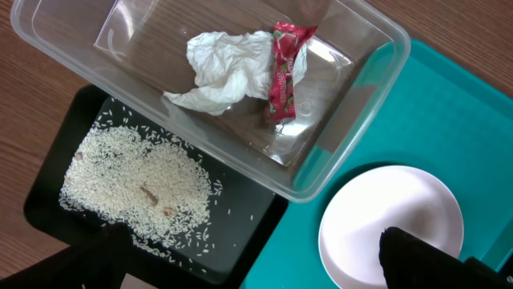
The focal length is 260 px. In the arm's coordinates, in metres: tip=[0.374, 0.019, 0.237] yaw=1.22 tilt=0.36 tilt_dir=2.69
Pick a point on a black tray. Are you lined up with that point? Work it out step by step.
Black tray: at (250, 200)
Where the gripper would land: (250, 164)
Offset right in the image: about 0.002 m
Offset up in the image: about -0.063 m
Image right, in the arm's axes = (cos(yaw), sin(yaw)) = (cos(1.22), sin(1.22)) = (0.344, 0.939)
Image up, in the arm's axes = (-sin(yaw), cos(yaw)) = (-0.939, 0.344)
Move = offset right * image right + offset up * image up = 0.002 * (0.344, 0.939) + (-0.063) * (-0.939, 0.344) = (0.060, -0.020) m
New position = tip + move = (0.374, 0.019) + (0.060, -0.020) = (0.434, -0.001) m
Length of the move = sqrt(0.060^2 + (-0.020)^2) = 0.063 m
Lined up (within 0.02 m)? 0.063 >= 0.02, so no
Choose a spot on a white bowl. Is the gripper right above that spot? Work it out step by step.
White bowl: at (396, 196)
Where the gripper would land: (250, 164)
Offset right in the image: about 0.194 m
Offset up in the image: about -0.055 m
Image right, in the arm's axes = (cos(yaw), sin(yaw)) = (cos(1.22), sin(1.22)) = (0.344, 0.939)
Image up, in the arm's axes = (-sin(yaw), cos(yaw)) = (-0.939, 0.344)
Move = offset right * image right + offset up * image up = 0.194 * (0.344, 0.939) + (-0.055) * (-0.939, 0.344) = (0.118, 0.163) m
New position = tip + move = (0.374, 0.019) + (0.118, 0.163) = (0.492, 0.182) m
Length of the move = sqrt(0.118^2 + 0.163^2) = 0.201 m
Lined up (within 0.02 m)? 0.201 >= 0.02, so no
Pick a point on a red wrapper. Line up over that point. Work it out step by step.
Red wrapper: at (291, 34)
Where the gripper would land: (250, 164)
Offset right in the image: about 0.046 m
Offset up in the image: about 0.140 m
Image right, in the arm's axes = (cos(yaw), sin(yaw)) = (cos(1.22), sin(1.22)) = (0.344, 0.939)
Image up, in the arm's axes = (-sin(yaw), cos(yaw)) = (-0.939, 0.344)
Move = offset right * image right + offset up * image up = 0.046 * (0.344, 0.939) + 0.140 * (-0.939, 0.344) = (-0.116, 0.091) m
New position = tip + move = (0.374, 0.019) + (-0.116, 0.091) = (0.258, 0.110) m
Length of the move = sqrt((-0.116)^2 + 0.091^2) = 0.147 m
Lined up before the move (within 0.02 m)? 0.147 >= 0.02, so no
